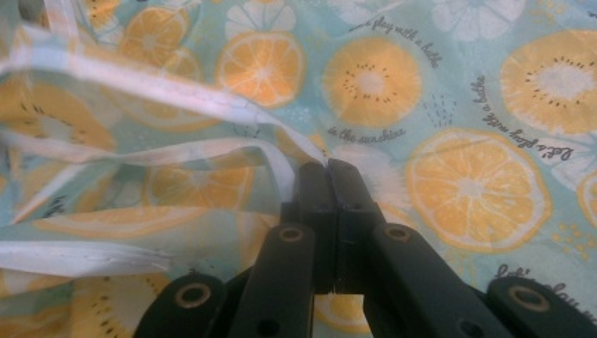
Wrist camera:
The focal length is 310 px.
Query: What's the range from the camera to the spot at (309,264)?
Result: 0.060 meters from the camera.
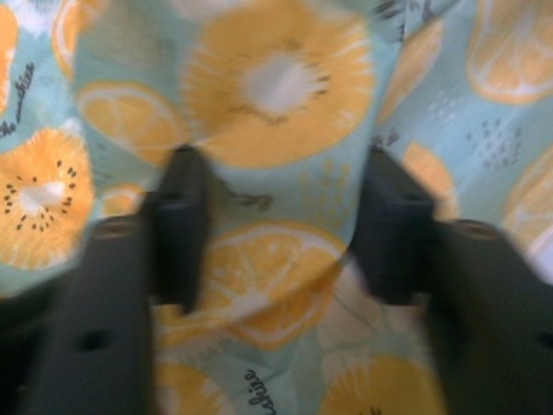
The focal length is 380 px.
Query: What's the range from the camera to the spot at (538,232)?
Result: 0.111 meters from the camera.
